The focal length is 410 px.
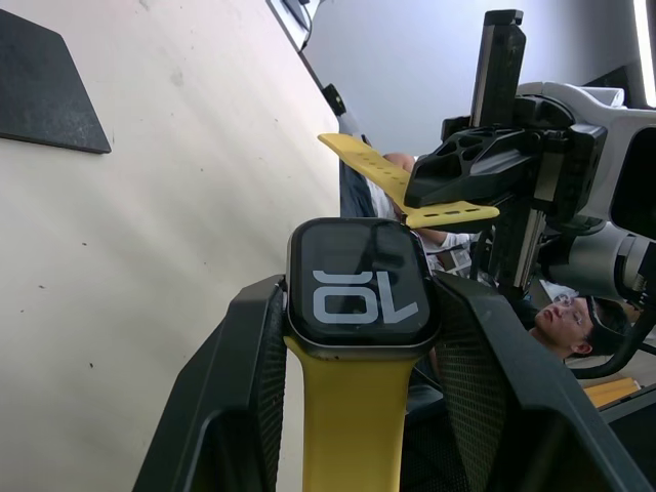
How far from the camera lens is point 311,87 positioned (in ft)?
2.19

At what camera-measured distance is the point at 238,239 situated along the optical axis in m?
0.26

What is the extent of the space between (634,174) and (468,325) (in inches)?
5.59

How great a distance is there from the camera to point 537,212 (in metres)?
0.17

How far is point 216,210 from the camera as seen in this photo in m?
0.25

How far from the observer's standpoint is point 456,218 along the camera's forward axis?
0.13 meters

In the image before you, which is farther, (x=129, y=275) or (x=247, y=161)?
(x=247, y=161)

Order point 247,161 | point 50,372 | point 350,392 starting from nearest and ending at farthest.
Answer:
1. point 350,392
2. point 50,372
3. point 247,161

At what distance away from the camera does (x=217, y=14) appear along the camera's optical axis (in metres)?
0.41

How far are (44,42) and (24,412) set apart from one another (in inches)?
6.30

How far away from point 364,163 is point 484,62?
62 millimetres

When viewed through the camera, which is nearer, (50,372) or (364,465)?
(364,465)

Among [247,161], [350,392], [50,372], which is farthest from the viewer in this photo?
[247,161]

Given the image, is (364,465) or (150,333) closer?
(364,465)

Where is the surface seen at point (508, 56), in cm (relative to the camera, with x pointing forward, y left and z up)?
(15.1, -7.1, 7.3)

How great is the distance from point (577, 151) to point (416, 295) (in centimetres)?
11.2

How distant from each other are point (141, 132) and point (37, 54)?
55 mm

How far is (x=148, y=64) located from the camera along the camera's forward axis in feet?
0.83

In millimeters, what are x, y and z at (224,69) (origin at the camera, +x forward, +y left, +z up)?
(361, 89, 161)

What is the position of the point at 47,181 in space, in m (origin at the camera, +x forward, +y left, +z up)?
(0.153, 0.105, 0.025)

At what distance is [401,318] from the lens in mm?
87

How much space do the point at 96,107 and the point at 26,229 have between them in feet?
0.27

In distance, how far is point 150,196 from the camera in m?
0.20
